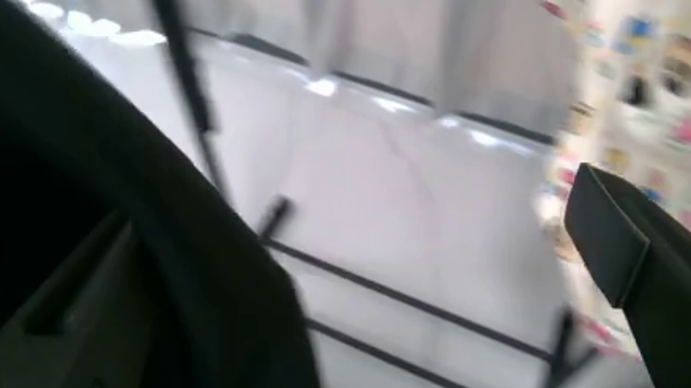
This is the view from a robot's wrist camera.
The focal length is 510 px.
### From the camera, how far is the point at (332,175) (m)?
1.39 m.

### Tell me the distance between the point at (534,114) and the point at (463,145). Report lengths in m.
0.21 m.

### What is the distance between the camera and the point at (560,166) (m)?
0.59 m.

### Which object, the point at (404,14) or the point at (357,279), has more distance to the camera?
The point at (404,14).

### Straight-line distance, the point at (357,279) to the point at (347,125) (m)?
0.50 m.

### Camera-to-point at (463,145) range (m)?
1.45 m.

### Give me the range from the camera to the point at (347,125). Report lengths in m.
1.50 m.

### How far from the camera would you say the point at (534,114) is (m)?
1.42 m.

